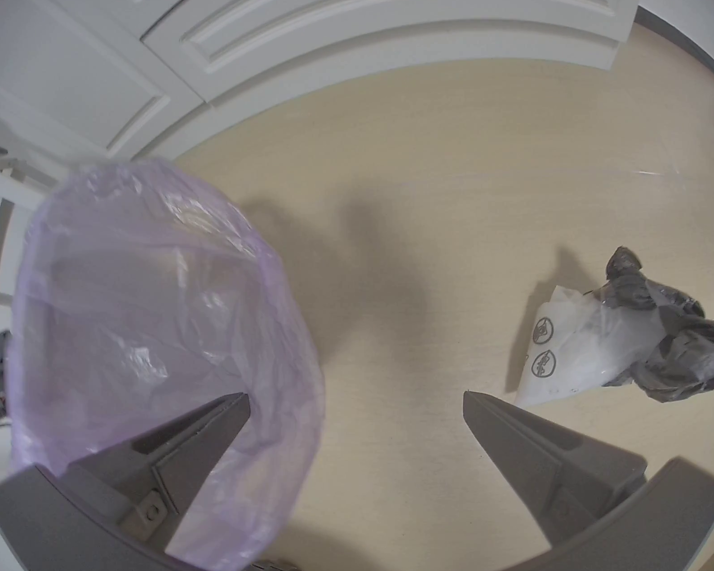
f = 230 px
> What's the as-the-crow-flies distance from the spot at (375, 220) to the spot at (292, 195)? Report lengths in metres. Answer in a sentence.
Going straight from the spot at (375, 220) to the spot at (292, 195) covers 0.134 m.
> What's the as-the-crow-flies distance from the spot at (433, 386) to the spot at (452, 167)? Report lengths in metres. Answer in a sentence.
Going straight from the spot at (433, 386) to the spot at (452, 167) covers 0.248 m.
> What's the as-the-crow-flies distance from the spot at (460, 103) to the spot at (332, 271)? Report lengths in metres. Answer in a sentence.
Going straight from the spot at (460, 103) to the spot at (332, 271) covers 0.304 m.
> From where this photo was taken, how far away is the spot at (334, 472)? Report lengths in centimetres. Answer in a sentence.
Measured from the camera, the spot at (334, 472) is 21.9 cm away.
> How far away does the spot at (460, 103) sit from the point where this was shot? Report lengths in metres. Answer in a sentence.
The spot at (460, 103) has a depth from the camera of 0.267 m.
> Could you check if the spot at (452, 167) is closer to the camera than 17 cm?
Nope.
